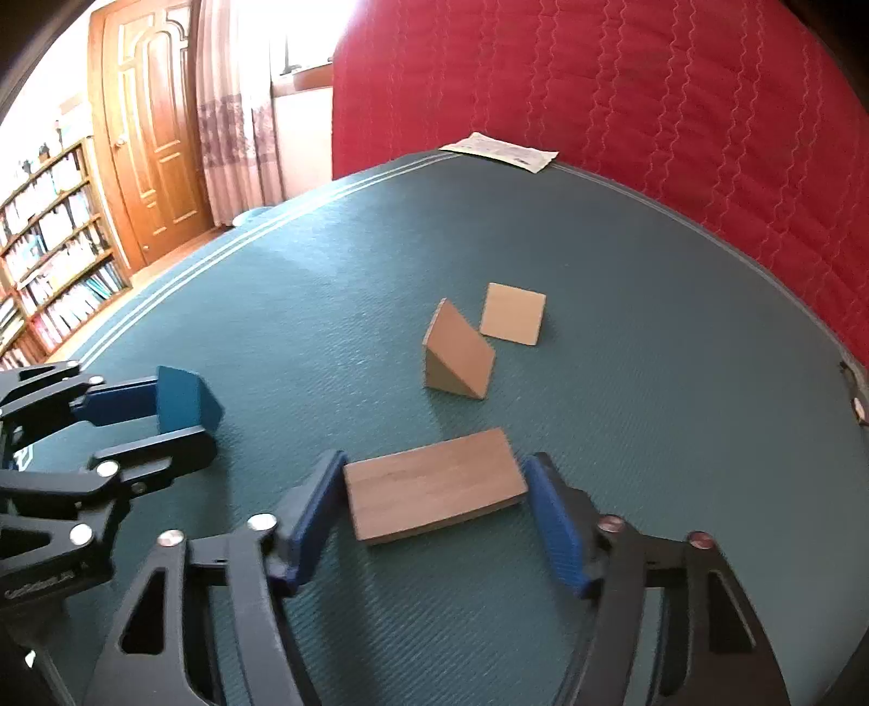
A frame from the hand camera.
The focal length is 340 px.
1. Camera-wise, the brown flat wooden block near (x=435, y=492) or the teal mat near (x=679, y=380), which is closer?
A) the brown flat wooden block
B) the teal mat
A
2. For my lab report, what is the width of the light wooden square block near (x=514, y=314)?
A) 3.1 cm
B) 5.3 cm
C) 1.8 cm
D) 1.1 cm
A
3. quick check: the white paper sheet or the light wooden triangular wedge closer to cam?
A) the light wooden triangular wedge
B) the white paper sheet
A
